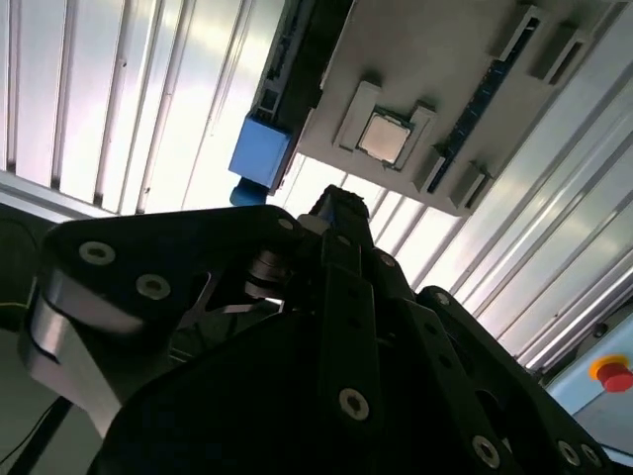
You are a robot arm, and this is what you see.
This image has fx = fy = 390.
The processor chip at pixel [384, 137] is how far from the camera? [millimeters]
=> It's roughly 309 millimeters from the lens.
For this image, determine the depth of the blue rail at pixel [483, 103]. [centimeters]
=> I'd say 28.2 centimeters.
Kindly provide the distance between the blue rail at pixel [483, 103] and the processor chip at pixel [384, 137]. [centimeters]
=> 7.5 centimeters or so.
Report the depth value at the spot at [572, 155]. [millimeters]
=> About 326 millimeters.
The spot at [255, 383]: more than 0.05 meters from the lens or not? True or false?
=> true
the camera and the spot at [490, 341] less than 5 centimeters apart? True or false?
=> false
